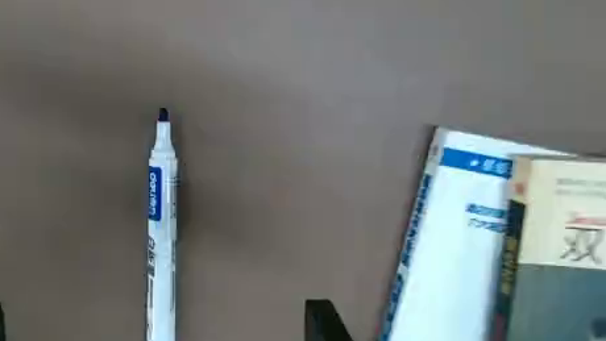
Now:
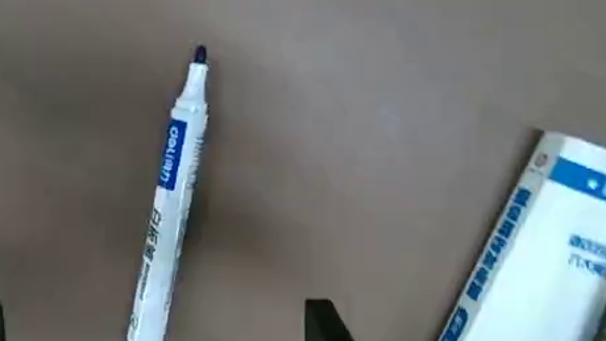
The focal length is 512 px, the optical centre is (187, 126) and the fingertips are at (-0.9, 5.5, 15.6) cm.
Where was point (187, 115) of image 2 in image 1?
[161, 162]
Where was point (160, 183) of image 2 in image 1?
[149, 216]
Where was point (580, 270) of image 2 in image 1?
[479, 229]
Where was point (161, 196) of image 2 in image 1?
[152, 227]
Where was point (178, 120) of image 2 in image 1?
[154, 167]
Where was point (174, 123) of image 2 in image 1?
[152, 169]
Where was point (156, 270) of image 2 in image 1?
[158, 284]
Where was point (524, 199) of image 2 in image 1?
[428, 182]
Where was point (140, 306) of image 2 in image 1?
[152, 312]
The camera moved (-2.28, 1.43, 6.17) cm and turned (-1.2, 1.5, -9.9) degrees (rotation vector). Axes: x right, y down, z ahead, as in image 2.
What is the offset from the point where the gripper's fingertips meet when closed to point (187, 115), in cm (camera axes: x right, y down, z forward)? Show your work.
Match in image 1: (161, 162)
Lens distortion: small
Corrected for the turn = (161, 162) rotated by (1.2, -1.5, 9.9) degrees = (143, 145)
Parallax in x = 143 − 187 = -44 px
Pixels from centre = 143 − 187 = -44 px
Depth = (focal length × move right − pixels from centre × move ahead) / parallax = (512 × (-2.28) − (-44) × 6.17) / (-44) = (-1167.36 − (-271.48)) / (-44) = -895.88 / (-44) = 20.4 cm
Right of the camera = (x − centre x) × depth / focal length = (187 − 187) × 20.4 / 512 = 0.0 cm
Down from the camera = (y − centre y) × depth / focal length = (115 − 126) × 20.4 / 512 = -0.4 cm
From the fingertips = (right, down, depth) − fingertips = (0.0, -0.4, 20.4) − (-0.9, 5.5, 15.6) = (0.9, -5.9, 4.8) cm
Would the fingertips close on that exact spot? no
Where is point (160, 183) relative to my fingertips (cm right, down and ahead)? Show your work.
Match in image 1: (149, 216)
Lens distortion: small
Corrected for the turn = (149, 216) rotated by (1.2, -1.5, 9.9) degrees = (122, 196)
Parallax in x = 122 − 160 = -38 px
Pixels from centre = 122 − 187 = -65 px
Depth = (focal length × move right − pixels from centre × move ahead) / parallax = (512 × (-2.28) − (-65) × 6.17) / (-38) = (-1167.36 − (-401.05)) / (-38) = -766.31 / (-38) = 20.2 cm
Right of the camera = (x − centre x) × depth / focal length = (160 − 187) × 20.2 / 512 = -1.1 cm
Down from the camera = (y − centre y) × depth / focal length = (183 − 126) × 20.2 / 512 = 2.2 cm
From the fingertips = (right, down, depth) − fingertips = (-1.1, 2.2, 20.2) − (-0.9, 5.5, 15.6) = (-0.2, -3.3, 4.6) cm
Would the fingertips close on that exact spot? no
